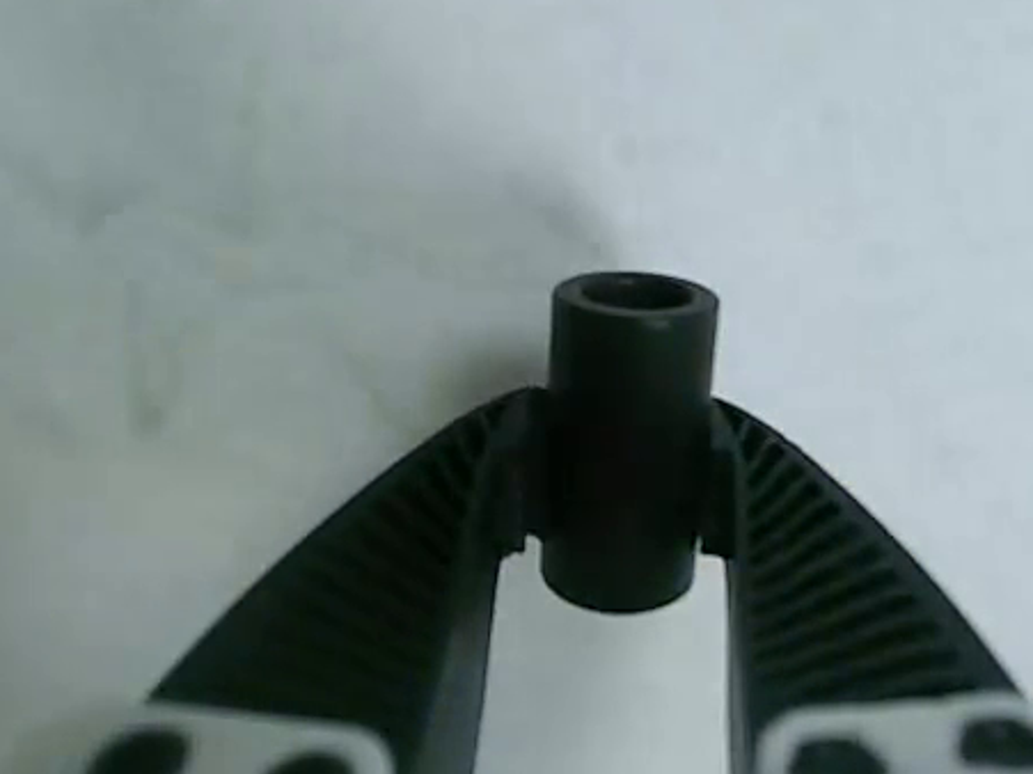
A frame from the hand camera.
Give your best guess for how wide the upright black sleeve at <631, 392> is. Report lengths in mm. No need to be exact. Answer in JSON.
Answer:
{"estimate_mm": 21}
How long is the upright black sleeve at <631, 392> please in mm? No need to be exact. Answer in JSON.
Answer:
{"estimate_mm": 42}
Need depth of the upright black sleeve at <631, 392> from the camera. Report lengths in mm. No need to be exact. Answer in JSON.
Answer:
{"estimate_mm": 119}
